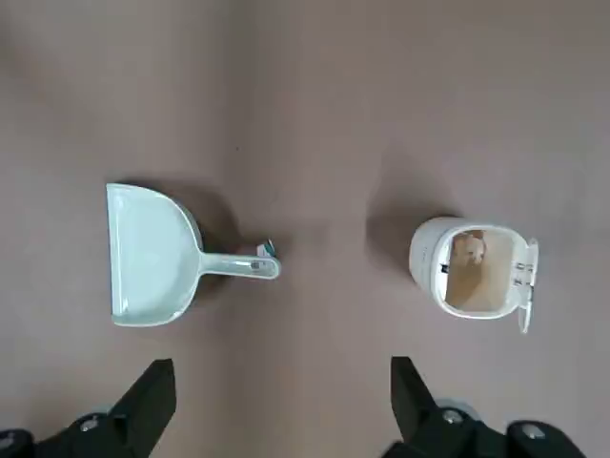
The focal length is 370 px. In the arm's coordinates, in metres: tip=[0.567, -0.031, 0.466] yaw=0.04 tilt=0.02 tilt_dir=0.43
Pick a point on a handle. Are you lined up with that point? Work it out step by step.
Handle: pixel (261, 267)
Where the gripper would land: (298, 233)
Error right in the image ≈ -0.056 m
Error up in the image ≈ -0.046 m
Image right, in the arm's axes = (cos(yaw), sin(yaw)) = (cos(0.04), sin(0.04)) = (0.999, 0.040)
Image up, in the arm's axes = (-sin(yaw), cos(yaw)) = (-0.040, 0.999)
Move = error right × image right + error up × image up = -0.056 × (0.999, 0.040) + (-0.046) × (-0.040, 0.999) = (-0.054, -0.048) m
Target = tip + move = (0.567, -0.031) + (-0.054, -0.048) = (0.513, -0.079) m
Distance to move = √((-0.054)² + (-0.048)²) = 0.072 m
Lined up (within 0.02 m)? 0.072 ≥ 0.02, so no
